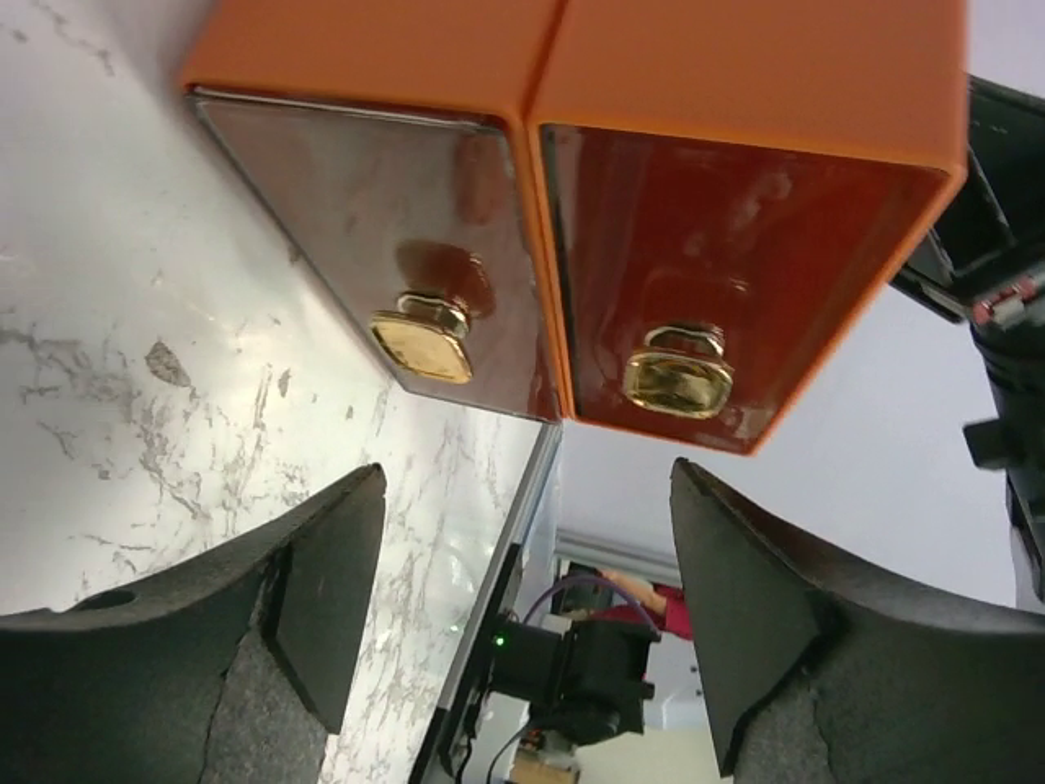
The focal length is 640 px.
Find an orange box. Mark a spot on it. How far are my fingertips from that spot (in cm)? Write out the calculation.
Where the fingertips would meet: at (524, 474), depth ~ 14.9 cm
Orange box: at (748, 162), depth ~ 10.7 cm
Ahead = object depth - fingertip depth = 10.7 - 14.9 = -4.2 cm
Right of the fingertips ~ 3.8 cm
Down from the fingertips ~ -5.8 cm
Distance = sqrt(ahead**2 + right**2 + down**2) = sqrt((-4.2)**2 + 3.8**2 + (-5.8)**2) = 8.1 cm
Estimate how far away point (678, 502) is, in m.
0.139
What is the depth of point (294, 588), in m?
0.093
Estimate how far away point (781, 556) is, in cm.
8.9
